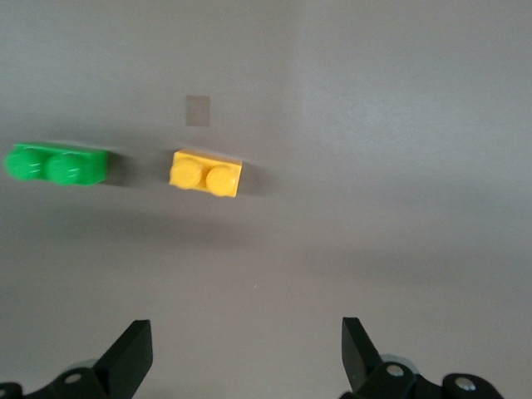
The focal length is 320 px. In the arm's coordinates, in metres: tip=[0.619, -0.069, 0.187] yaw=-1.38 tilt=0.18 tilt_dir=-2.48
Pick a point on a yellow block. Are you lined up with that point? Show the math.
Yellow block: pixel (196, 170)
Going straight down, the gripper lands at: (244, 218)
Offset right in the image: about -0.039 m
Offset up in the image: about 0.060 m
Image right, in the arm's axes = (cos(yaw), sin(yaw)) = (cos(-1.38), sin(-1.38)) = (0.190, -0.982)
Image up, in the arm's axes = (-sin(yaw), cos(yaw)) = (0.982, 0.190)
Move = offset right * image right + offset up * image up = -0.039 * (0.190, -0.982) + 0.060 * (0.982, 0.190) = (0.052, 0.050) m
New position = tip + move = (0.619, -0.069) + (0.052, 0.050) = (0.671, -0.019) m
Distance to move = sqrt(0.052^2 + 0.050^2) = 0.072 m
Lined up (within 0.02 m)? 0.072 >= 0.02, so no
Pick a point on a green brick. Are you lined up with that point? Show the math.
Green brick: pixel (65, 165)
Going straight down, the gripper lands at: (244, 218)
Offset right in the image: about -0.148 m
Offset up in the image: about 0.068 m
Image right, in the arm's axes = (cos(yaw), sin(yaw)) = (cos(-1.38), sin(-1.38)) = (0.190, -0.982)
Image up, in the arm's axes = (-sin(yaw), cos(yaw)) = (0.982, 0.190)
Move = offset right * image right + offset up * image up = -0.148 * (0.190, -0.982) + 0.068 * (0.982, 0.190) = (0.039, 0.158) m
New position = tip + move = (0.619, -0.069) + (0.039, 0.158) = (0.658, 0.089) m
Distance to move = sqrt(0.039^2 + 0.158^2) = 0.163 m
Lined up (within 0.02 m)? 0.163 >= 0.02, so no
